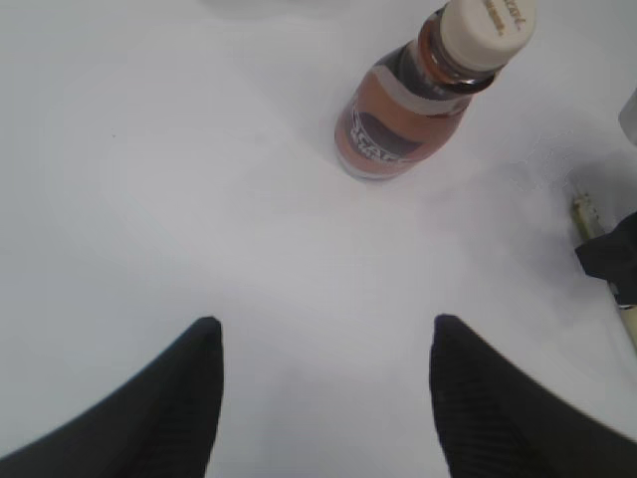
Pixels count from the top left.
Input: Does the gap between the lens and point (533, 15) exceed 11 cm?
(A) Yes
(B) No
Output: A
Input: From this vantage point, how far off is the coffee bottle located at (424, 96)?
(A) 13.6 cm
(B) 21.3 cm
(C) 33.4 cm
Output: B
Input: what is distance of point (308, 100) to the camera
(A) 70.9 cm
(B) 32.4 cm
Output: B
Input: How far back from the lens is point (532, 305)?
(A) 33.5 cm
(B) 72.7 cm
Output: A
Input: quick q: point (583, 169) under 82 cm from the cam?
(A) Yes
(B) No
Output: A
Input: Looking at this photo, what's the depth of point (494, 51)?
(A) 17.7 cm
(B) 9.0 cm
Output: A
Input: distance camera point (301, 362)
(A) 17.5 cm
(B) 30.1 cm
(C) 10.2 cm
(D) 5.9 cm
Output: B
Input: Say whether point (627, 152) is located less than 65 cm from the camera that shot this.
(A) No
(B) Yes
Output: B
